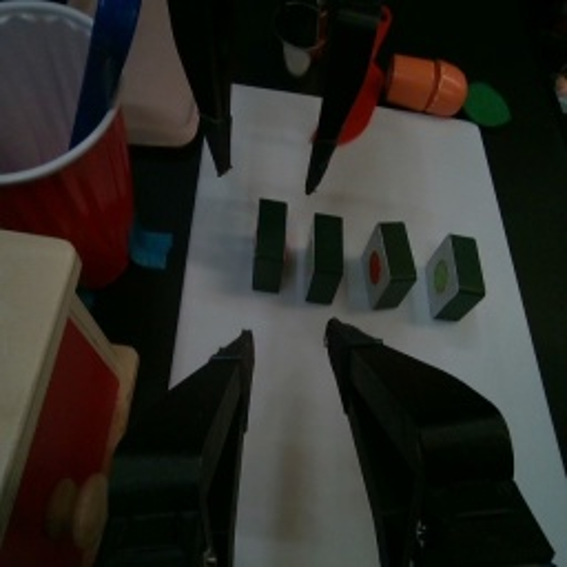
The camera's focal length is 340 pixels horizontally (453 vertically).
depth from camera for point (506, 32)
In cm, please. Approximately 40.4 centimetres.
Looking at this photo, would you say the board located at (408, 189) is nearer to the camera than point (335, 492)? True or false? false
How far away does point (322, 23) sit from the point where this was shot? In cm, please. Somewhere near 30.9 centimetres.
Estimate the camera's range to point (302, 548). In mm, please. I'd say 196 millimetres.
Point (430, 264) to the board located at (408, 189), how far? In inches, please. Approximately 2.5 inches.
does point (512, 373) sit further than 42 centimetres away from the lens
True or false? false
